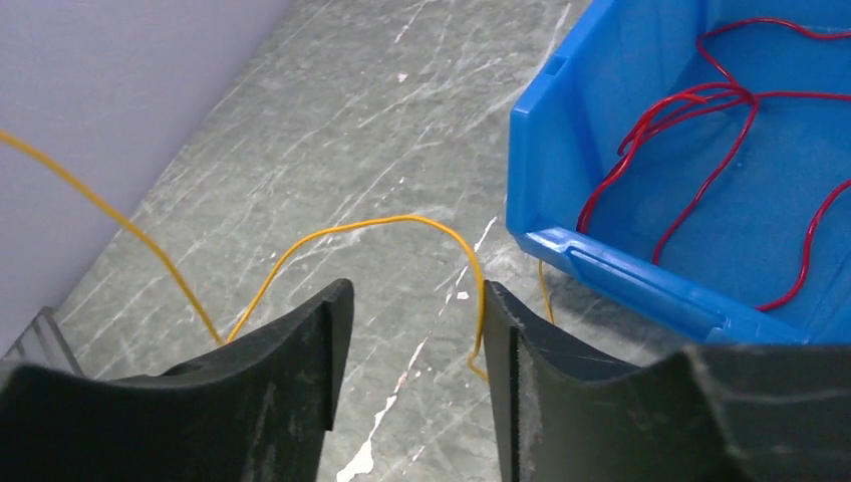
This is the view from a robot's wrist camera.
1. The blue bin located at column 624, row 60 sits on which side of the fingers, left or right?
right
2. After a 7 centimetres push forward along its pointing axis, is the end effector still shy of the blue bin? Yes or no?
yes
